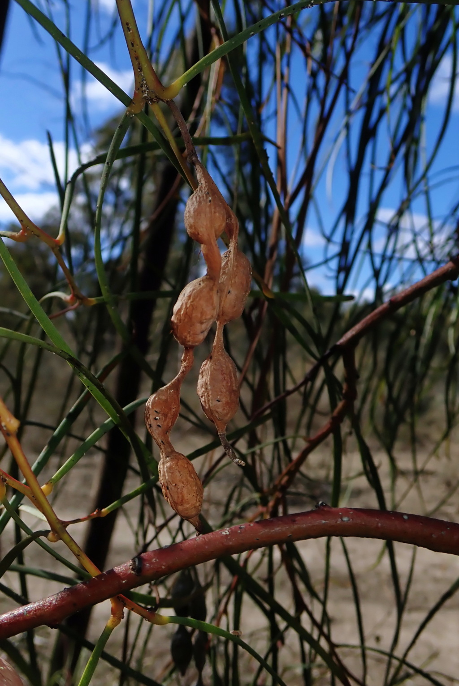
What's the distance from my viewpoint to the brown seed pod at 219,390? The range from the camera to the brown seed pod at 219,390 is 21.2 centimeters.
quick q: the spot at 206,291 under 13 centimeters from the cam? No.
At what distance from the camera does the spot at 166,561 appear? The distance from the camera to the spot at 166,561 is 21.4 centimeters.
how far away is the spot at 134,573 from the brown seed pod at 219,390 The real-world distance between the brown seed pod at 219,390 and the spot at 134,573 is approximately 5.0 centimeters.
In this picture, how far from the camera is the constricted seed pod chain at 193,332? In camera coordinates, the constricted seed pod chain at 193,332 has a depth of 21.0 centimeters.
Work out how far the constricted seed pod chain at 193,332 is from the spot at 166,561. A string stretched from the constricted seed pod chain at 193,332 to the spot at 166,561 would measure 5.8 centimeters.
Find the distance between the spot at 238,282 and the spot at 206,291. The distance of the spot at 238,282 from the spot at 206,291 is about 0.9 centimeters.
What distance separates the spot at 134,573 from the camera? Seen from the camera, the spot at 134,573 lies at a depth of 21.3 centimeters.
